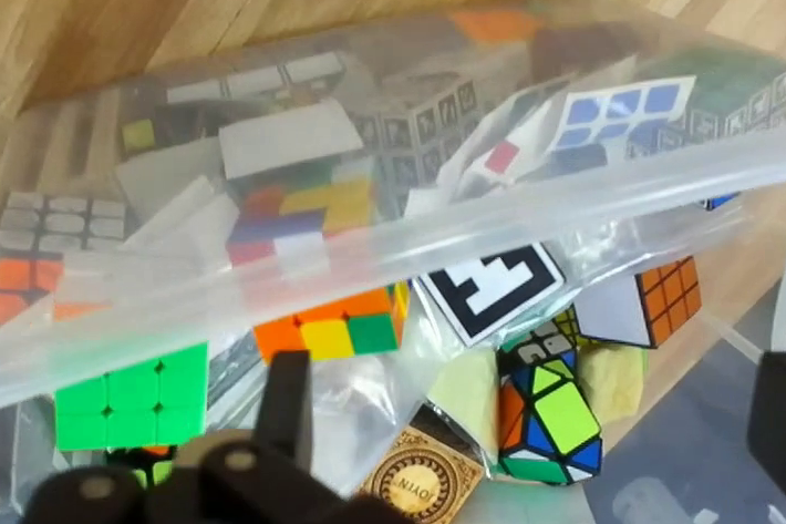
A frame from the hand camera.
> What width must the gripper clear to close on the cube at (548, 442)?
0.059 m
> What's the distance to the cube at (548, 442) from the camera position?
0.483 m
